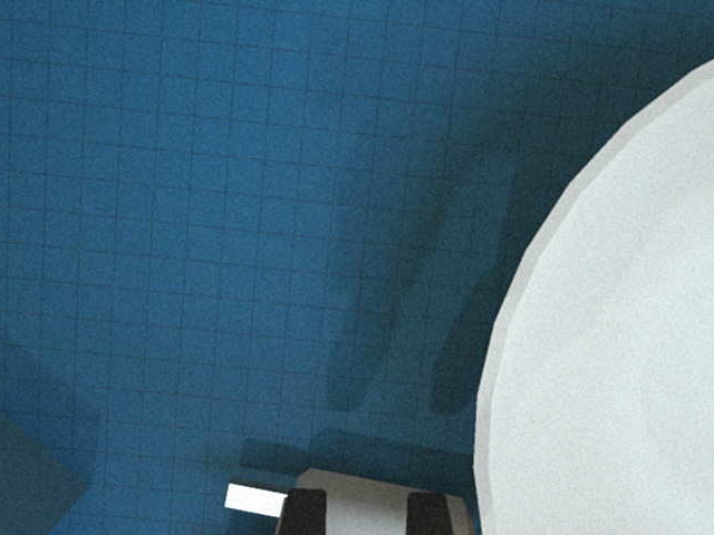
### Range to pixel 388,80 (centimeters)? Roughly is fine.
Close to 16 centimeters.

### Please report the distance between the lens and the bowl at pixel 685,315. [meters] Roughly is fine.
Its depth is about 0.16 meters.

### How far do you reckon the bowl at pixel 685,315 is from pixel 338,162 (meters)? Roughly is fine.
approx 0.10 meters

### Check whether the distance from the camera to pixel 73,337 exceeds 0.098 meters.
yep

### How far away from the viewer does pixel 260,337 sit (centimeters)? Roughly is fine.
The depth is 17 centimeters.

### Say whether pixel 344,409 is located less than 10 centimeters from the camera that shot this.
nope

